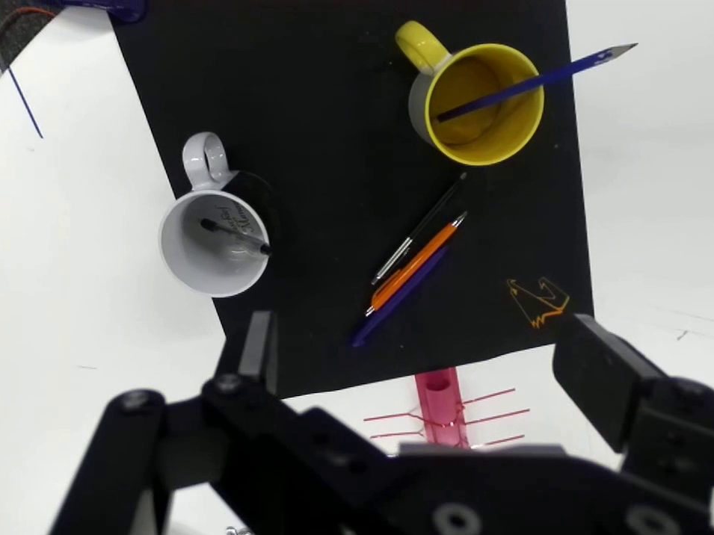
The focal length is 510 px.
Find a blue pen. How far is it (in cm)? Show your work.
Pixel: (383, 312)
Edges: (351, 345), (444, 246)
Size in the image = √((444 − 351)² + (345 − 246)²) = 136 px
Physical size ≈ 13.6 cm
Distance from the camera = focal length × physical size / size in the image = 510 × 13.6 / 136 = 51.0 cm
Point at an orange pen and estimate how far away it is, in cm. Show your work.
Pixel: (392, 285)
Edges: (367, 309), (465, 211)
Size in the image = √((465 − 367)² + (309 − 211)²) = 139 px
Physical size ≈ 13.4 cm
Distance from the camera = focal length × physical size / size in the image = 510 × 13.4 / 139 = 49.2 cm
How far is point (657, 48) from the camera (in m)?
0.429
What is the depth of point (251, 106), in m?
0.459
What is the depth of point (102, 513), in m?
0.077
